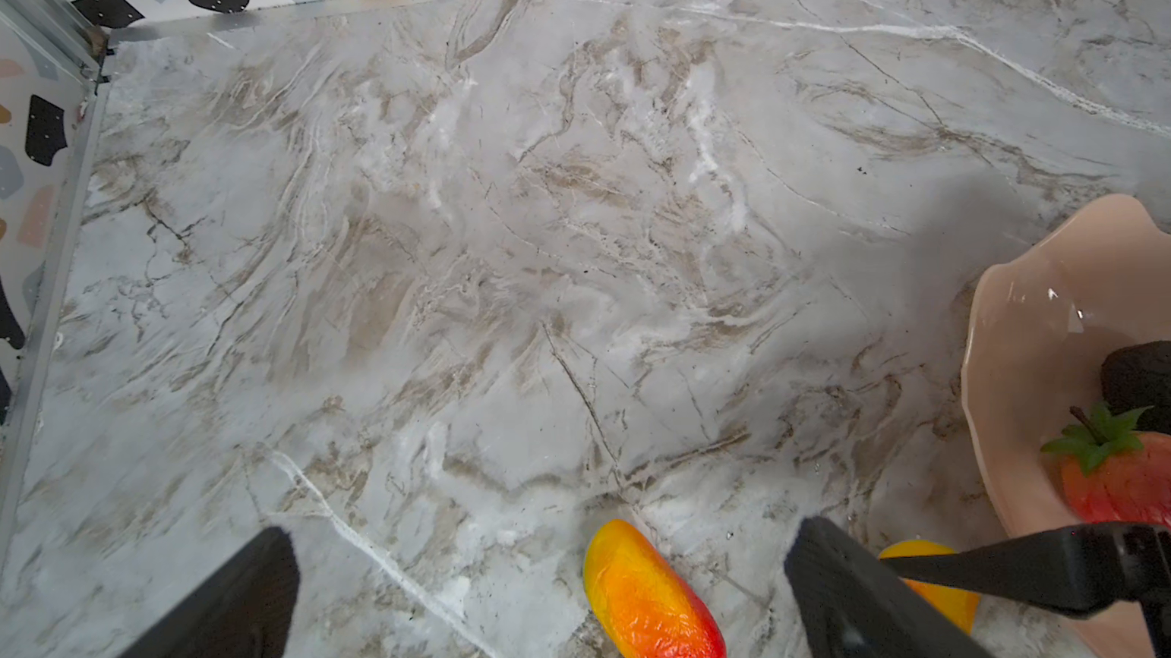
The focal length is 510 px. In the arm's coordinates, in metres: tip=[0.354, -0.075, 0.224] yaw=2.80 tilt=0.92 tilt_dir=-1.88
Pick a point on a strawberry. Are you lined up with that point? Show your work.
Strawberry: pixel (1136, 476)
Going straight down, the gripper lands at: (553, 538)
Gap right in the image ≈ 0.292 m
Gap up in the image ≈ 0.024 m
Image right, in the arm's axes = (cos(yaw), sin(yaw)) = (cos(2.80), sin(2.80)) = (-0.942, 0.335)
Image up, in the arm's axes = (-sin(yaw), cos(yaw)) = (-0.335, -0.942)
Move = gap right · image right + gap up · image up = 0.292 · (-0.942, 0.335) + 0.024 · (-0.335, -0.942) = (-0.283, 0.075) m
New position = tip + move = (0.354, -0.075) + (-0.283, 0.075) = (0.071, 0.000) m
Distance to move = √((-0.283)² + 0.075²) = 0.293 m
Lined up (within 0.02 m)? 0.293 ≥ 0.02, so no
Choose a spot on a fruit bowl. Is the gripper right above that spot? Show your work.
Fruit bowl: pixel (1115, 284)
Going straight down, the gripper lands at: (553, 538)
Gap right in the image ≈ 0.331 m
Gap up in the image ≈ 0.122 m
Image right, in the arm's axes = (cos(yaw), sin(yaw)) = (cos(2.80), sin(2.80)) = (-0.942, 0.335)
Image up, in the arm's axes = (-sin(yaw), cos(yaw)) = (-0.335, -0.942)
Move = gap right · image right + gap up · image up = 0.331 · (-0.942, 0.335) + 0.122 · (-0.335, -0.942) = (-0.353, -0.004) m
New position = tip + move = (0.354, -0.075) + (-0.353, -0.004) = (0.001, -0.079) m
Distance to move = √((-0.353)² + (-0.004)²) = 0.353 m
Lined up (within 0.02 m)? 0.353 ≥ 0.02, so no
